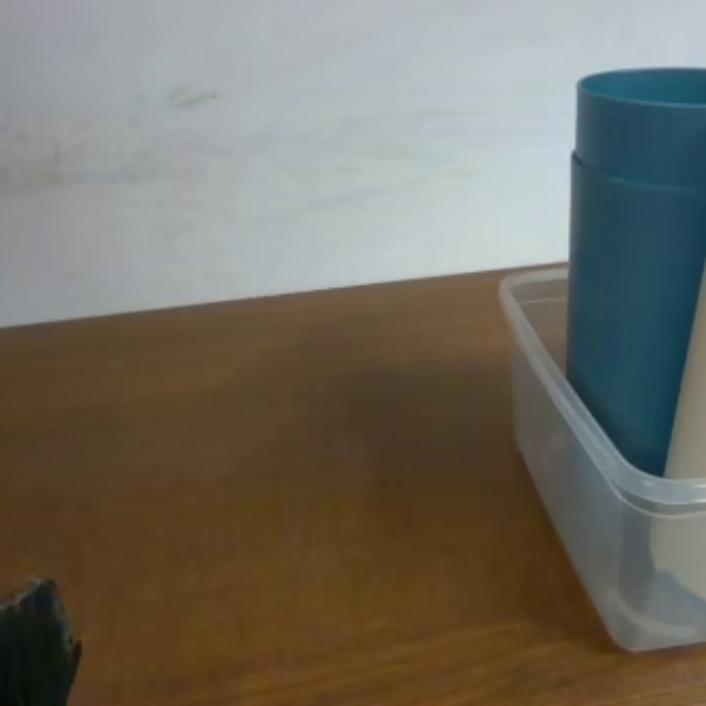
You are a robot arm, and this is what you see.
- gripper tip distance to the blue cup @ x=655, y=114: 23 centimetres
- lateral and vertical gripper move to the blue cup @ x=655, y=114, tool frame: right by 9 centimetres, up by 4 centimetres
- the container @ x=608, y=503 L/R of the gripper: right
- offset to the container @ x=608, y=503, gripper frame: right by 7 centimetres, down by 8 centimetres, forward by 13 centimetres
